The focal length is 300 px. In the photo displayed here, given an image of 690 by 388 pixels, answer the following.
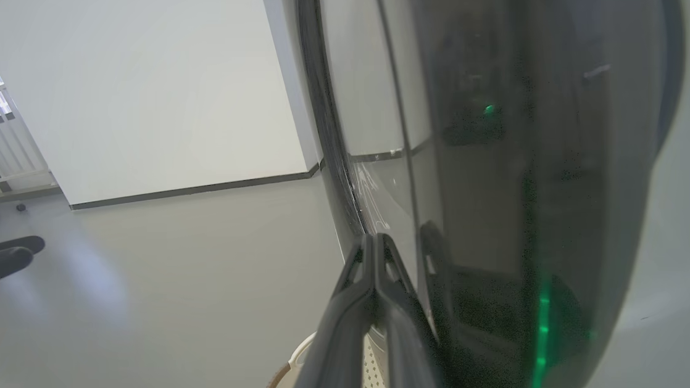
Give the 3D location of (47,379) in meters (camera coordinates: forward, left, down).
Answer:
(0.645, 0.635, 0.396)

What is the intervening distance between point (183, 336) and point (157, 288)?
0.901 ft

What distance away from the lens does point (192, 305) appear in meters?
0.805

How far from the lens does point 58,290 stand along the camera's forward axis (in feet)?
3.218

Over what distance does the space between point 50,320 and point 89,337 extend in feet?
0.666

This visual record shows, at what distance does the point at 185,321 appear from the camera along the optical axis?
751 millimetres

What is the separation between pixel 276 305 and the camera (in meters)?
0.741

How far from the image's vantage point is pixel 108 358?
67.8 cm

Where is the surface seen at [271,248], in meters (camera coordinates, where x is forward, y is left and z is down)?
(0.994, 0.236, 0.178)

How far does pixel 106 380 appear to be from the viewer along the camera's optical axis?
0.619 metres

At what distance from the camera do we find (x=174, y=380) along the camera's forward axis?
59.4cm

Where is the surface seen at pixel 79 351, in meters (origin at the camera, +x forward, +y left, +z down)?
(0.712, 0.614, 0.365)

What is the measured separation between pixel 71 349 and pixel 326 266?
2.060ft

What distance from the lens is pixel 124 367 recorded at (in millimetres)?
646

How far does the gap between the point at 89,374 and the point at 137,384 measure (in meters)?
0.137

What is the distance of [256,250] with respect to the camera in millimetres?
1002
